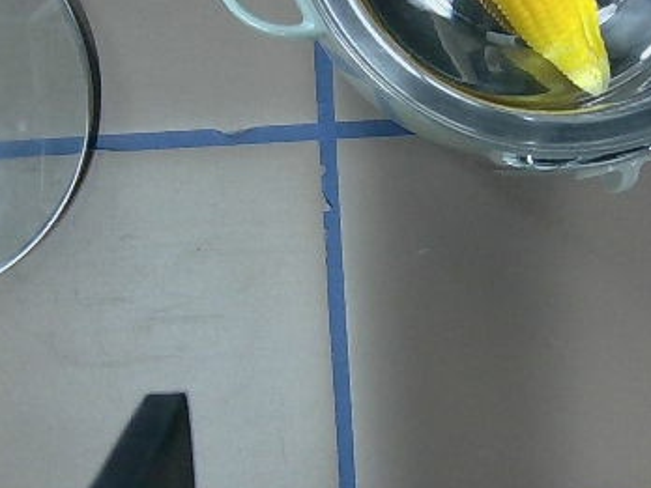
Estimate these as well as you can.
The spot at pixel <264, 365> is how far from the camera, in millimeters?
528 mm.
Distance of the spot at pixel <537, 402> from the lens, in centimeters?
52.5 cm.
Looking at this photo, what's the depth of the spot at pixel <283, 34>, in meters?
0.374 m.
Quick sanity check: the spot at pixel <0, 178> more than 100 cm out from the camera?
No.
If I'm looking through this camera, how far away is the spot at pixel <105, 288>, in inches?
20.6 in.
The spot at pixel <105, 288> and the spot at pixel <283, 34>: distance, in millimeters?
219 mm.
